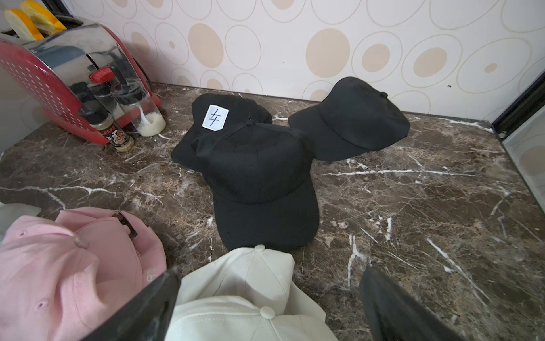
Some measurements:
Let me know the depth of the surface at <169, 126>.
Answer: Looks like 0.488 m.
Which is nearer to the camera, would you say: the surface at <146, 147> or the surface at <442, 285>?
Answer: The surface at <442, 285>, I think.
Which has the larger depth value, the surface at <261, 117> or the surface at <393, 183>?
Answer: The surface at <261, 117> is the farther one.
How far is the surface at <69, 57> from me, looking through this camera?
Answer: Its depth is about 0.364 m.
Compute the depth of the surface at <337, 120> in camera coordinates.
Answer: It's about 0.402 m away.
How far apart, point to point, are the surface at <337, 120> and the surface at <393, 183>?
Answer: 0.157 m or so.
